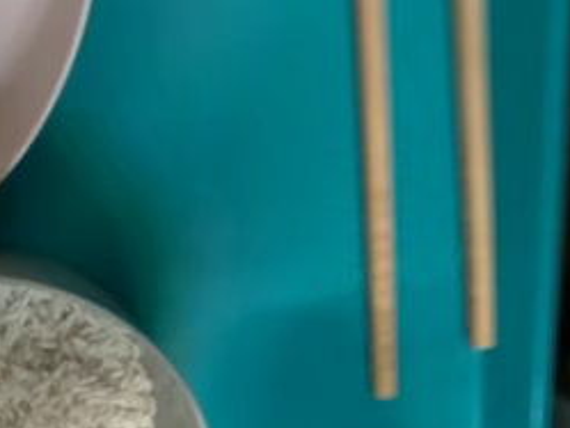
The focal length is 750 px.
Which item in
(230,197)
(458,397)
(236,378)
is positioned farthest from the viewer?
(458,397)

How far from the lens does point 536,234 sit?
23.4 centimetres

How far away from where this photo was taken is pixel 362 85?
0.694 ft

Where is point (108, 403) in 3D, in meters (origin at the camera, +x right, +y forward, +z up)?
(-0.051, 0.207, -0.055)

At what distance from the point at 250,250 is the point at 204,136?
0.123 ft

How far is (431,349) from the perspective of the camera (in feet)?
0.81

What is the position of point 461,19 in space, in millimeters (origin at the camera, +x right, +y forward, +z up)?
(46, 211, 52)

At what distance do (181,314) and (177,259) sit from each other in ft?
0.06

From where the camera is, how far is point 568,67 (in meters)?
0.22

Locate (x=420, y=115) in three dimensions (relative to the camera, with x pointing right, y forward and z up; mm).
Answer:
(37, 220, 27)

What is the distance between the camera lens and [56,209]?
202 millimetres

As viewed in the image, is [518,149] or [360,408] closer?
[518,149]

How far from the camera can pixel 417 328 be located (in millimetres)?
244

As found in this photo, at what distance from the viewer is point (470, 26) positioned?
0.694ft

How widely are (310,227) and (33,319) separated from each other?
84 mm

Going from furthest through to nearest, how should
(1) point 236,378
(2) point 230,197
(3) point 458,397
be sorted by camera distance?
(3) point 458,397 > (1) point 236,378 > (2) point 230,197

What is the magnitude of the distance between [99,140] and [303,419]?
11.5 cm

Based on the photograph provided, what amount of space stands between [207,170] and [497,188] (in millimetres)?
87

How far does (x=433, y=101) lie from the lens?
0.22m

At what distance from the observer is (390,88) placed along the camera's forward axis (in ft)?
0.70

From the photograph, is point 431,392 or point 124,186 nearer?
point 124,186

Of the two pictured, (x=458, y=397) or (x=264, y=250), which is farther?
(x=458, y=397)

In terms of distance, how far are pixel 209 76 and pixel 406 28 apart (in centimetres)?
5.5
